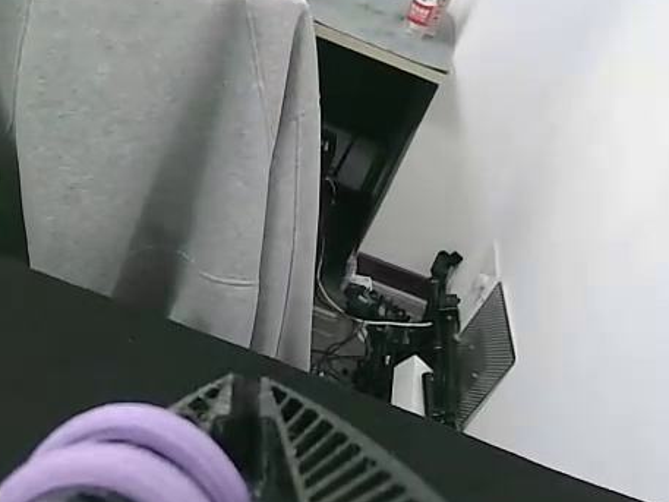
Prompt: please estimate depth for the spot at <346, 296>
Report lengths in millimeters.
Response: 1741 millimeters

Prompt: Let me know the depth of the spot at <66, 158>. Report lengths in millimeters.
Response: 632 millimeters

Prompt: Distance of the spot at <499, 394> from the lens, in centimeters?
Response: 125.9 centimeters

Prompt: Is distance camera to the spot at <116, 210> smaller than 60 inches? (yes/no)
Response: yes

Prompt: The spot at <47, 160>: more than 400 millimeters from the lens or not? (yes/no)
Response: yes

